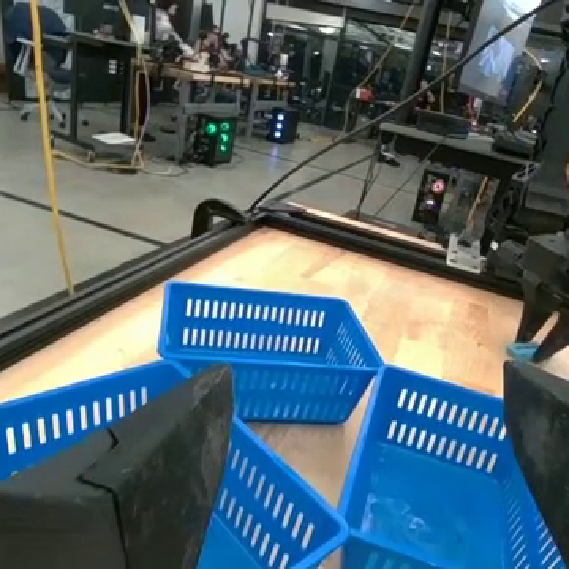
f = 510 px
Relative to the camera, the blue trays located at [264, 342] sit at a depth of 446 mm.
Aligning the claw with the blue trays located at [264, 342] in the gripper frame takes 55 mm left and 138 mm down.
